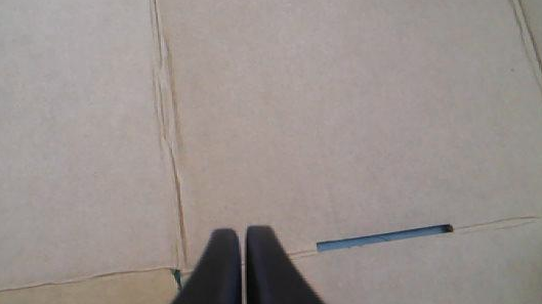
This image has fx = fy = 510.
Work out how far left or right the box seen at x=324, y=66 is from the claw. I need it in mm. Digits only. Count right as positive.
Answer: 43
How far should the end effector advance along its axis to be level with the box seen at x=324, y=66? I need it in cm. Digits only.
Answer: 14.8
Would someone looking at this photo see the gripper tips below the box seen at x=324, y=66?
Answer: yes
